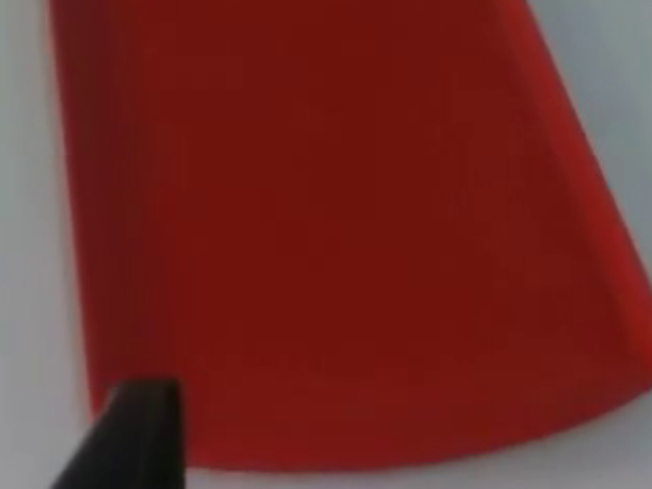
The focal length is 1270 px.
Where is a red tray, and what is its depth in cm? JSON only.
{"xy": [344, 214], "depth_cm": 60.5}
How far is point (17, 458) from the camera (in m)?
0.524
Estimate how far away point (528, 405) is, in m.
0.544
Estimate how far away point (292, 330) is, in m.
0.565
